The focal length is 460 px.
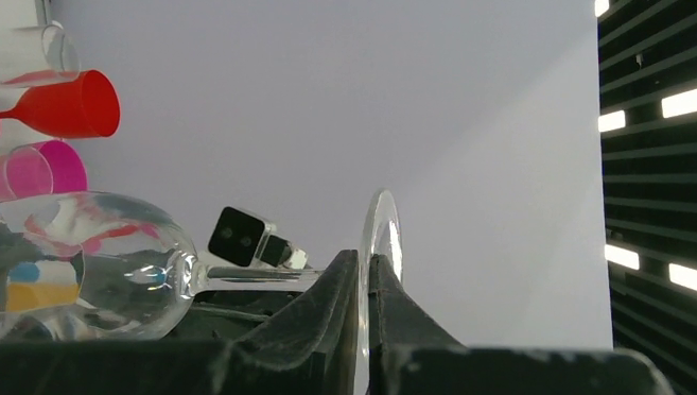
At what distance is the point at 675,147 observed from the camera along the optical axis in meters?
2.35

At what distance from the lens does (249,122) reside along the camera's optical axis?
0.83 metres

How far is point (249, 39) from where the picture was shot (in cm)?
82.4

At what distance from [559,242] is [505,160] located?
0.18 metres

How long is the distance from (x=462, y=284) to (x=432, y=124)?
0.29 meters

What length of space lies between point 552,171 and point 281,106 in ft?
1.64

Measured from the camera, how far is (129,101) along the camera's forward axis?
2.742 ft

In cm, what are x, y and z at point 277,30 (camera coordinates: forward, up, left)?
(82.1, 29.3, 12.3)

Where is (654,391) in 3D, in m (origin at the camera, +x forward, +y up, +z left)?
(0.029, -0.013, -0.021)

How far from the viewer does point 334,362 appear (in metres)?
0.08

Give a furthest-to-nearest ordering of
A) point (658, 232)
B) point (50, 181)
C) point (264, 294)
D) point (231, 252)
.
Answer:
1. point (658, 232)
2. point (50, 181)
3. point (231, 252)
4. point (264, 294)

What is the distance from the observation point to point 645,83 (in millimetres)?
2542

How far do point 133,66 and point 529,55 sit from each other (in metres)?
0.70

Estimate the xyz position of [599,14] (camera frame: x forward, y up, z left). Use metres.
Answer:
(2.789, 1.155, -1.587)

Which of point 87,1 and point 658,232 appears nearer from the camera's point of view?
point 87,1

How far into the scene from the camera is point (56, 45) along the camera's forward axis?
1.536ft

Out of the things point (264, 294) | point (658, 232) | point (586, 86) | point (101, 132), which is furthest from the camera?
point (658, 232)

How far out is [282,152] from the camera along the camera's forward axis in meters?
0.82

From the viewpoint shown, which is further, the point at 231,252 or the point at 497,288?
the point at 497,288

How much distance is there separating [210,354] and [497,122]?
835 millimetres

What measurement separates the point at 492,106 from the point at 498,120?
2.6 cm

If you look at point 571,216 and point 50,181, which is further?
point 571,216

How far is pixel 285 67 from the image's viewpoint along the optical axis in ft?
2.69
